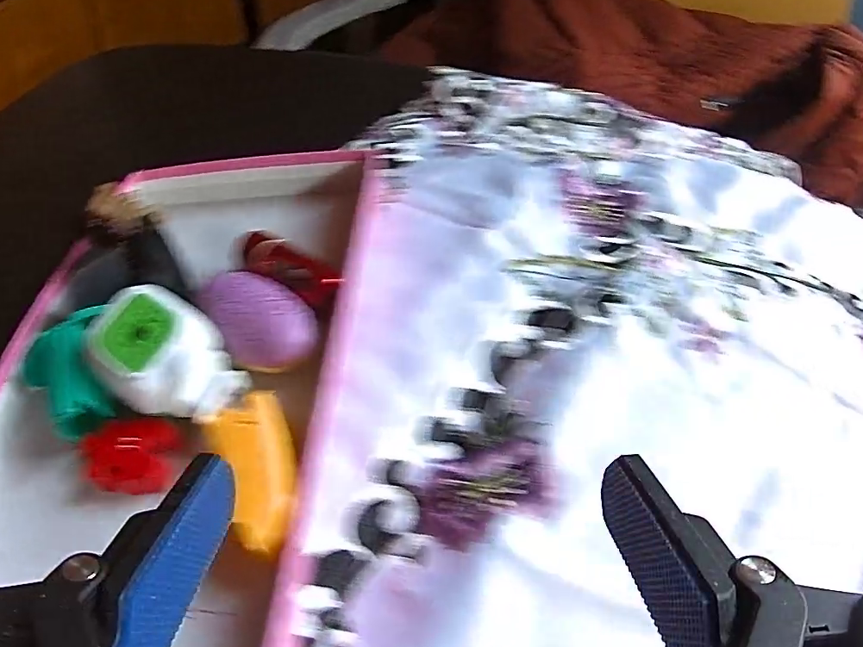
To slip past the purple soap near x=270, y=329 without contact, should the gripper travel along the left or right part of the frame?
right
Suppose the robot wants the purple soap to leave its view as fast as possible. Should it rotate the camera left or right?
right
